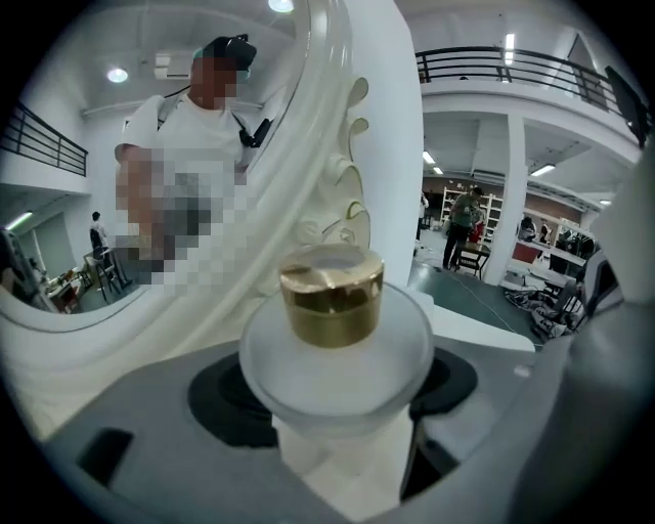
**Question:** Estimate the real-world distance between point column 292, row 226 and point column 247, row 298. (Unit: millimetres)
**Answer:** 74 mm or so.

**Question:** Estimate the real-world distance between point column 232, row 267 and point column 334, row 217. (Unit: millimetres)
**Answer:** 124 mm or so.

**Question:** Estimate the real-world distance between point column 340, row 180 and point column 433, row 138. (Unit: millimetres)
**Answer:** 3941 mm or so.

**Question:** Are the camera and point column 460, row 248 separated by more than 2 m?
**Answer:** Yes

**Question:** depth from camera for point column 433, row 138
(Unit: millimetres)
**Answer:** Depth: 2363 mm.

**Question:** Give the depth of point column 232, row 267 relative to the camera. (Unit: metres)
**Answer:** Maybe 0.107 m.

